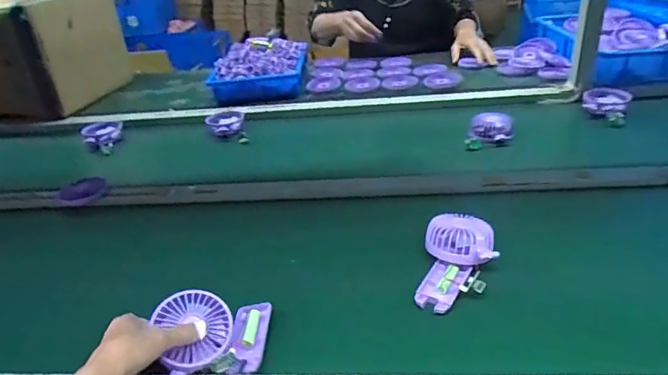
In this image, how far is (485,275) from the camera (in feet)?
1.911

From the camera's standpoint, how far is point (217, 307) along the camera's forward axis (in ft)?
1.809

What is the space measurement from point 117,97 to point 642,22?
5.442 ft

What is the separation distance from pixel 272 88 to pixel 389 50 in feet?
1.711

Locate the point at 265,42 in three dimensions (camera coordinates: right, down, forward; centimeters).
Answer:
(-20.8, -44.1, 140.6)

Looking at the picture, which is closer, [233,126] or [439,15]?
[233,126]

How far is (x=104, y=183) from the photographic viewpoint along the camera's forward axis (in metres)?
0.921

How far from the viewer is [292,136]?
1.105 meters

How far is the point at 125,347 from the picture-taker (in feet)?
1.398

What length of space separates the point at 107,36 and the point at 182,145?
2.017 ft

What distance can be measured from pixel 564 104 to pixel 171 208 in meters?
0.909

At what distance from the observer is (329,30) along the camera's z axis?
1646 millimetres

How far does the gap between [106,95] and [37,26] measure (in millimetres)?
309

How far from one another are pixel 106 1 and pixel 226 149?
754 millimetres

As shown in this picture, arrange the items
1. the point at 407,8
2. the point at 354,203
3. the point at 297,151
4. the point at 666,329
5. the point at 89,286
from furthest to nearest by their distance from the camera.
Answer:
the point at 407,8 > the point at 89,286 > the point at 297,151 > the point at 354,203 > the point at 666,329

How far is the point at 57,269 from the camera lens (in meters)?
1.127

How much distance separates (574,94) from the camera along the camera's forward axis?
1.126 m

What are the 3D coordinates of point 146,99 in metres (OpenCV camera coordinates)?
(-0.634, -0.295, 1.564)

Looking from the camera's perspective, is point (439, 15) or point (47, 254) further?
point (439, 15)

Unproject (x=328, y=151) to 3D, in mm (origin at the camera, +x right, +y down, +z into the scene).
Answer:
(-13, -83, 1062)

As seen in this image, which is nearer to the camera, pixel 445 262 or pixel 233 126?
pixel 445 262

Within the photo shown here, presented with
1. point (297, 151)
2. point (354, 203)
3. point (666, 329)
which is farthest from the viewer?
point (297, 151)

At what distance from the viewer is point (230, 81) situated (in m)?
1.298
